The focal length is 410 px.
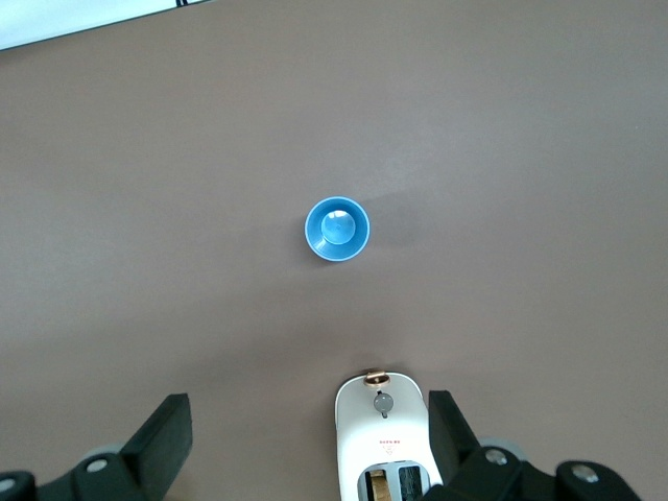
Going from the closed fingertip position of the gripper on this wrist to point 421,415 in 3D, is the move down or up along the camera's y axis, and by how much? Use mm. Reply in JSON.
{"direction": "down", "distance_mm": 141}

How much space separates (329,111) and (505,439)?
584 mm

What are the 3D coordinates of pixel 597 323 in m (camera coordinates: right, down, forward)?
(0.405, 0.110, 0.622)

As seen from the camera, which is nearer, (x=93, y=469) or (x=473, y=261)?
(x=93, y=469)

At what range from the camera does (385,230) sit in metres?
0.620

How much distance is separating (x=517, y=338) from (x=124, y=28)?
0.764 metres

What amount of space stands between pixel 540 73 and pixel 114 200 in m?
0.673

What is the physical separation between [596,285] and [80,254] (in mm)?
808

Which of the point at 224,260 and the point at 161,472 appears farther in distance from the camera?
the point at 224,260

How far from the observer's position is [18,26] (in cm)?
59.5

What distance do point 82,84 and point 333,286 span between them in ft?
1.619

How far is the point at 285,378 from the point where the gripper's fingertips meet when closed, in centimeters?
50.9

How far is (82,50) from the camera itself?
1.990ft

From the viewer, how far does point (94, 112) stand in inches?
24.21

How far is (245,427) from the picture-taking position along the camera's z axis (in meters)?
0.658

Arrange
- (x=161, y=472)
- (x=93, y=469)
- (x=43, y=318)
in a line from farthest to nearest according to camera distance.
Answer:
1. (x=43, y=318)
2. (x=161, y=472)
3. (x=93, y=469)

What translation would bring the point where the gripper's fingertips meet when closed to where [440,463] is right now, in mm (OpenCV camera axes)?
(45, 10, -32)

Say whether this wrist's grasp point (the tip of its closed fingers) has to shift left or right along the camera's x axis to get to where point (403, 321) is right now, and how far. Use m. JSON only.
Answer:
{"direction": "right", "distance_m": 0.115}

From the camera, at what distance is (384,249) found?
2.043ft

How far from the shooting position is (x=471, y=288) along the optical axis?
0.623 meters

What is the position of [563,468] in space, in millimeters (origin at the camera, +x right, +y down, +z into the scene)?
(56, 53, 99)

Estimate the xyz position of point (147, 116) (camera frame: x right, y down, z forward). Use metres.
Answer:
(-0.289, -0.208, 0.613)

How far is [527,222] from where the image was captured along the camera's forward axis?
0.610 m

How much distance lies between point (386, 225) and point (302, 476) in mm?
434

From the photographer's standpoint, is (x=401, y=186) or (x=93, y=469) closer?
(x=93, y=469)

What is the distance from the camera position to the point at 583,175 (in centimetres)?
60.1

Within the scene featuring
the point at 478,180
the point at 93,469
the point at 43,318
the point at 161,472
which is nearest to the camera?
the point at 93,469
